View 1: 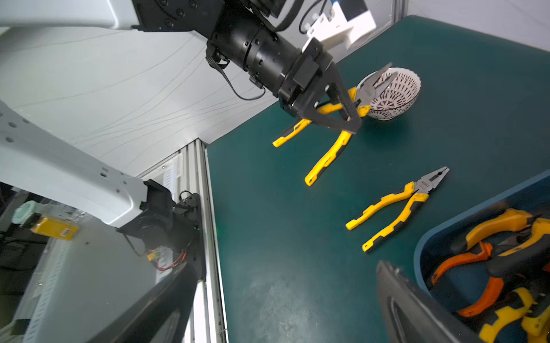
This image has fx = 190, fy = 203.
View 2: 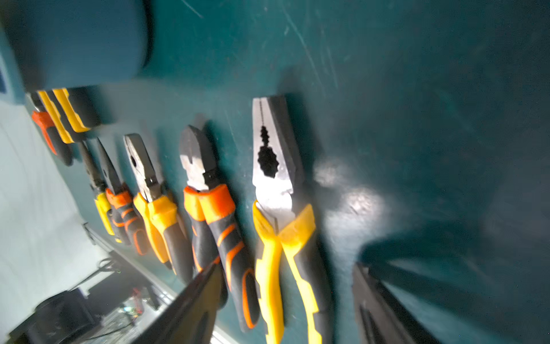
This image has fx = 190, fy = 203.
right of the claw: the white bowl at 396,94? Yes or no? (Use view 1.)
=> yes
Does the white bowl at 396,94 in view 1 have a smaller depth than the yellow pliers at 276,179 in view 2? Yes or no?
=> no
